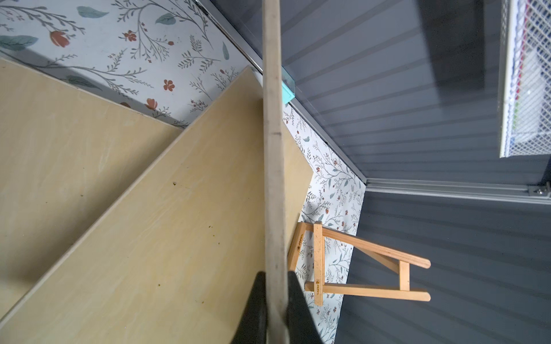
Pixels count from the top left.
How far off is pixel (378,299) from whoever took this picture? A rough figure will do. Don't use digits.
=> Sixty-three centimetres.
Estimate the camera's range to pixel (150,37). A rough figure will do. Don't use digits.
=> Twenty-nine centimetres.
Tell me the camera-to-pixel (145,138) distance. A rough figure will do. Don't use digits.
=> Twenty-four centimetres.
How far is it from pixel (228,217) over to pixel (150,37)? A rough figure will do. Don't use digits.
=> Twenty-eight centimetres.
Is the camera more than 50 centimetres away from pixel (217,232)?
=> No.
